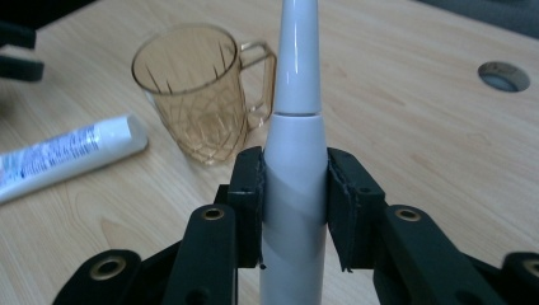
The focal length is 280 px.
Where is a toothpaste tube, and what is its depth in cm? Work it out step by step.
Position in the image: (60, 158)
Edges: (61, 135), (76, 175)
Apparent span = √((76 − 61)² + (175 − 135)²) = 43 px
True span ≈ 3.8 cm
Depth = focal length × true span ÷ apparent span = 280 × 3.8 ÷ 43 = 24.7 cm
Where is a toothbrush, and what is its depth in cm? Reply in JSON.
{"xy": [293, 158], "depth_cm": 8.8}
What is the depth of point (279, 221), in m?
0.092
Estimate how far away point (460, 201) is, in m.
0.226
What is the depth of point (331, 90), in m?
0.303
